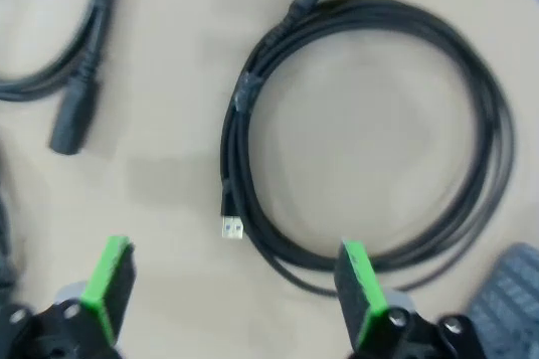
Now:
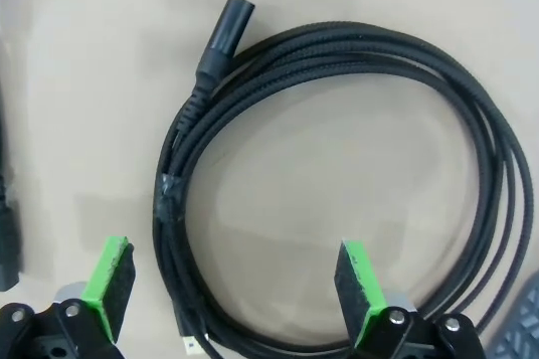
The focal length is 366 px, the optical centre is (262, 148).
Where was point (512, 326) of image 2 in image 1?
[491, 288]
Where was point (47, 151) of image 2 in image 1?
[148, 43]
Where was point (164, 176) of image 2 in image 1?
[247, 74]
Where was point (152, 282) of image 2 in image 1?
[205, 168]
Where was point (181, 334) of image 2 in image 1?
[222, 213]
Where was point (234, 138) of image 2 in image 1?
[303, 61]
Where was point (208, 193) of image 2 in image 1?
[273, 99]
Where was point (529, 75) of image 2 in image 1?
[524, 71]
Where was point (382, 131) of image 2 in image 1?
[409, 82]
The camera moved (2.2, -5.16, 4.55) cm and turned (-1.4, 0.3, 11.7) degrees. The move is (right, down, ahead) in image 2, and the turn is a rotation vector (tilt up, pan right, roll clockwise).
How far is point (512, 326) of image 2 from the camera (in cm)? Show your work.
Match in image 1: (491, 288)
Lens distortion: too large to triangulate
Depth by eye: about 17.1 cm
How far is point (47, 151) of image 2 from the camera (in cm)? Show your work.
Match in image 1: (148, 43)
Lens distortion: too large to triangulate
Depth by eye: about 15.0 cm
